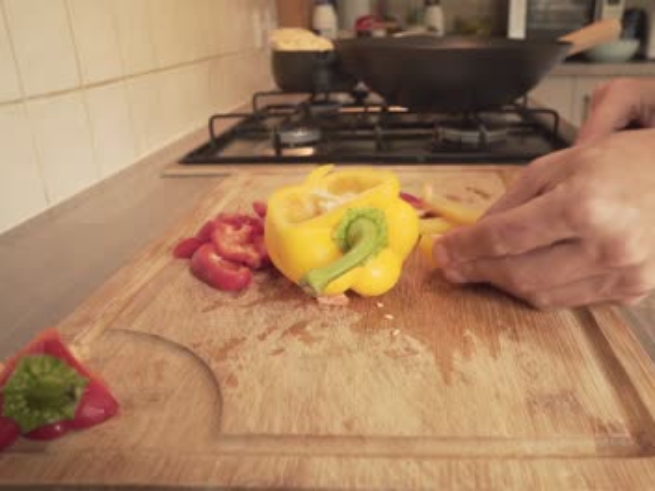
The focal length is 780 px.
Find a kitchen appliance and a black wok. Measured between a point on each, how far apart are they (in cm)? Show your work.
Kitchen appliance: at (373, 131), depth: about 118.2 cm
Black wok: at (462, 66), depth: about 98.8 cm
Gap in the image plane: about 13.0 cm
Depth gap = 118.2 - 98.8 = 19.4 cm
Total distance = sqrt(gap in the image plane^2 + depth gap^2) = sqrt(13.0^2 + 19.4^2) = 23.4 cm
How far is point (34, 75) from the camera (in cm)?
82.9
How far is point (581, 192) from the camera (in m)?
0.577
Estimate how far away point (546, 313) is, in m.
0.674
